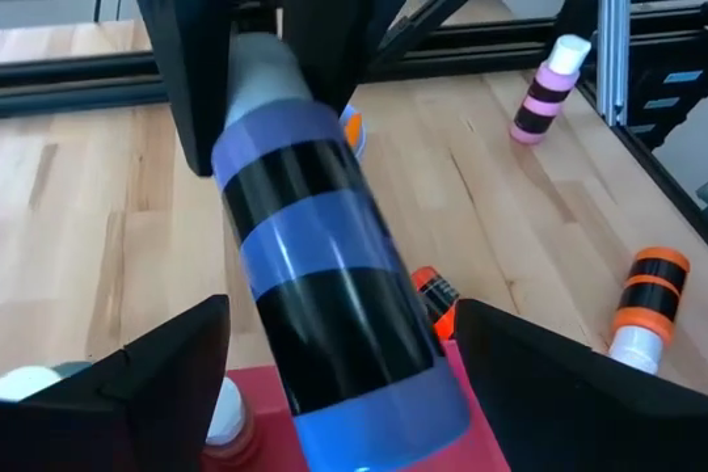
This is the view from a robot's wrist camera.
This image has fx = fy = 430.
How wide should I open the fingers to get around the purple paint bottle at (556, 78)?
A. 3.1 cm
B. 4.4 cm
A
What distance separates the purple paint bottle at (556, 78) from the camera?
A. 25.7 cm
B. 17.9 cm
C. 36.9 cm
C
